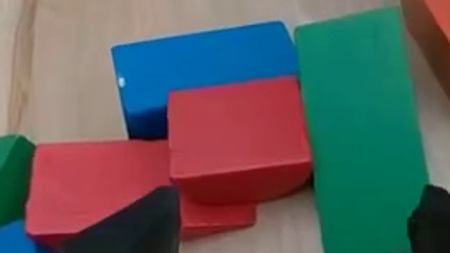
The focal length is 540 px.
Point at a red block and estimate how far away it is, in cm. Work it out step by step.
Location: (235, 124)
Endpoints: (171, 153), (305, 134)
Size in the image = √((305 − 171)² + (153 − 134)²) = 135 px
Real size ≈ 3.7 cm
Distance = focal length × real size / size in the image = 540 × 3.7 / 135 = 14.8 cm
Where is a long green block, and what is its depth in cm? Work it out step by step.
Location: (364, 129)
Endpoints: (311, 143), (419, 127)
Size in the image = √((419 − 311)² + (143 − 127)²) = 109 px
Real size ≈ 2.9 cm
Distance = focal length × real size / size in the image = 540 × 2.9 / 109 = 14.4 cm
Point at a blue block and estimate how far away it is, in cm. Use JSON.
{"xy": [239, 53], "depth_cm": 17.7}
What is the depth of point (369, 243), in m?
0.141
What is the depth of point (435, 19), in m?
0.138
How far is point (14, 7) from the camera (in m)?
0.247
